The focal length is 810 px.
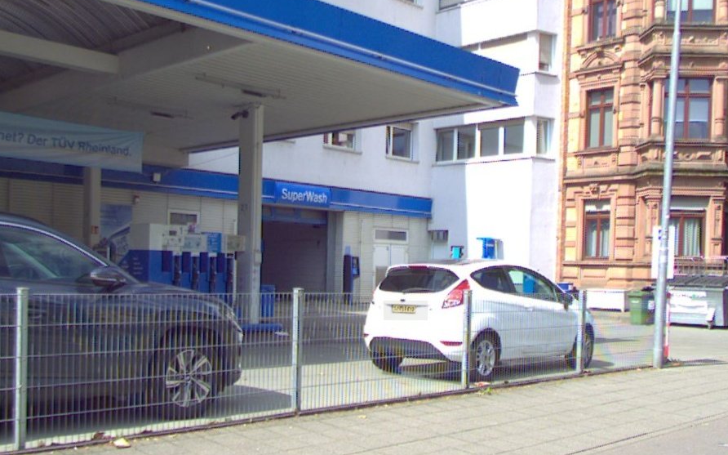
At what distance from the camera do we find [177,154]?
22140 millimetres

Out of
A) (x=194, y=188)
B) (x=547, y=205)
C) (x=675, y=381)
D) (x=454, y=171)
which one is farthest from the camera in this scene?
(x=454, y=171)

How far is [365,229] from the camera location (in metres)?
29.0

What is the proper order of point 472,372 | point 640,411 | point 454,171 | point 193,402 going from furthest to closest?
point 454,171 → point 472,372 → point 640,411 → point 193,402

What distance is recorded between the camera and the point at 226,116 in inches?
689

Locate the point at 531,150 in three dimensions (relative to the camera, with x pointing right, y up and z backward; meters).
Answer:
(5.76, 2.52, -29.01)

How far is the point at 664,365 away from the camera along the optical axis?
12.0 m

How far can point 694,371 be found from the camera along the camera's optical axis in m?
11.5

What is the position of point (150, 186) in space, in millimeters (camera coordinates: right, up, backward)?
(-5940, 1096, -22228)

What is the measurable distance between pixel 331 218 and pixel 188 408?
2182 cm

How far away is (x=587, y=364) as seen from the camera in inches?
441

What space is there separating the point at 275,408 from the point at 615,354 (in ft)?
26.4

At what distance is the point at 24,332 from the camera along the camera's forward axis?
18.6 feet

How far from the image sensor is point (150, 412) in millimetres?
6700

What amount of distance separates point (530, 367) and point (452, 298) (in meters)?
2.23

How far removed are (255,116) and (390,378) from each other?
25.5 feet

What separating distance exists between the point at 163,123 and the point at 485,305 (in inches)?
438

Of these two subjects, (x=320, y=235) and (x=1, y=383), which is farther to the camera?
(x=320, y=235)

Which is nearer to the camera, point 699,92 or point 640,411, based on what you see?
point 640,411

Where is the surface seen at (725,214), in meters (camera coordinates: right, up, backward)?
(11.29, 0.35, -26.77)

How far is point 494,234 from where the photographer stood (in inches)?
1165

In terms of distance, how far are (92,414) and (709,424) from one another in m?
5.57

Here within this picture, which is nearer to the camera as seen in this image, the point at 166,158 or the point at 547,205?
the point at 166,158
